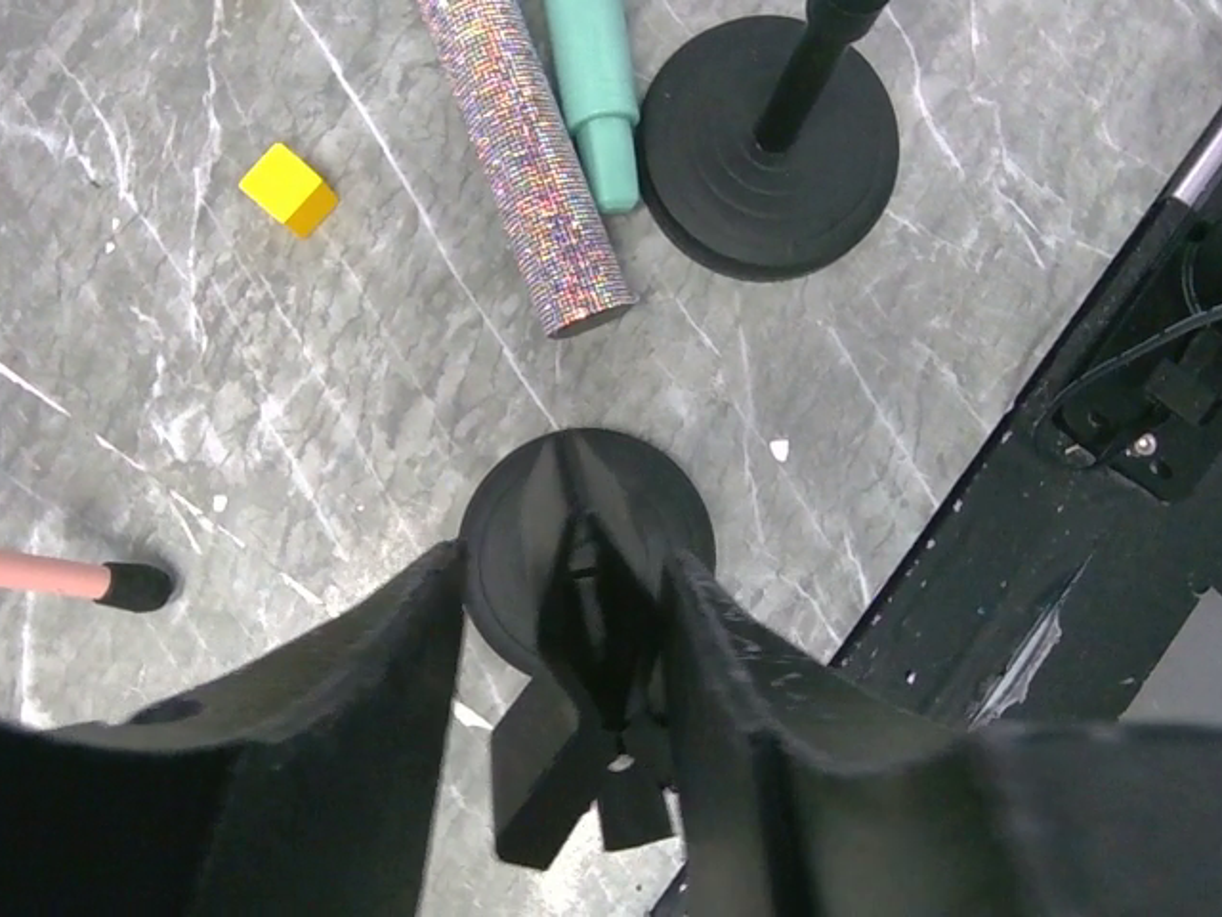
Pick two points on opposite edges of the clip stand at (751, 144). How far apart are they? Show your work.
Real span: about 11.4 cm
Edge pixels: (638, 155), (896, 130)
Span in the image = sqrt((896 - 638)^2 + (155 - 130)^2) = 259 px
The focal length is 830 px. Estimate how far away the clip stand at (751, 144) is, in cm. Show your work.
Distance = focal length * real span / span in the image = 830 * 11.4 / 259 = 36.5 cm
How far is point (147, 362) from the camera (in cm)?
35.5
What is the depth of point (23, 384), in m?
0.353
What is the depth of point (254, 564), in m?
0.354
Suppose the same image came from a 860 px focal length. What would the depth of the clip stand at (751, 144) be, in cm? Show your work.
Distance = focal length * real span / span in the image = 860 * 11.4 / 259 = 37.9 cm
